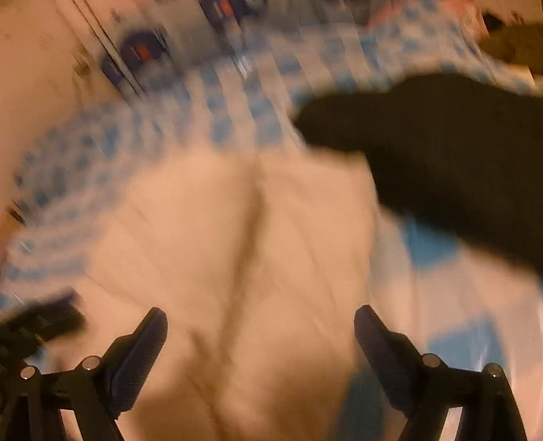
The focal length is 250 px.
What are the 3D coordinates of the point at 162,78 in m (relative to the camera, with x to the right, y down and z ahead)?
(-0.451, -0.619, 0.892)

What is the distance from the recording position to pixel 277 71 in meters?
0.579

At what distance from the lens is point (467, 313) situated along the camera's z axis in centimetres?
18.7

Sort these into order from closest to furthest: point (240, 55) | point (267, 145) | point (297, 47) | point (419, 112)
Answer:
point (419, 112) → point (267, 145) → point (297, 47) → point (240, 55)

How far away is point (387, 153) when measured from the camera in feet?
0.754

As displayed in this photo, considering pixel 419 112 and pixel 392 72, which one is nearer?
pixel 419 112

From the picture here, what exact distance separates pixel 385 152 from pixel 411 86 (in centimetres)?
15.7

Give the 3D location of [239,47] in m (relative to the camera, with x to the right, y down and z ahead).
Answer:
(-0.105, -0.619, 0.747)

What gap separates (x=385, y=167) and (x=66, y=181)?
36.82 inches

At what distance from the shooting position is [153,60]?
830 millimetres

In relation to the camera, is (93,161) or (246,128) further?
(93,161)

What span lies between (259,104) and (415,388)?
1.981 ft

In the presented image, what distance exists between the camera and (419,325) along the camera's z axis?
0.654ft

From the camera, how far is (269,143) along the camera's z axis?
0.456m

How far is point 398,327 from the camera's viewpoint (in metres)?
0.204

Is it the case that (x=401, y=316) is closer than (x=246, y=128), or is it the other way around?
(x=401, y=316)

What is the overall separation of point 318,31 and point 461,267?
3.086ft

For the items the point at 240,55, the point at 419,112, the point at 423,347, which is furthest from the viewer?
the point at 240,55

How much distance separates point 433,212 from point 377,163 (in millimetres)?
74

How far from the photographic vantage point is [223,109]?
61.4 centimetres

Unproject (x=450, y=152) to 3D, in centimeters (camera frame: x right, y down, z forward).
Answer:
(17.3, -7.0, 19.5)

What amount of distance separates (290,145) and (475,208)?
0.319 metres

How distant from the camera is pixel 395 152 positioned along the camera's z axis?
22.5cm
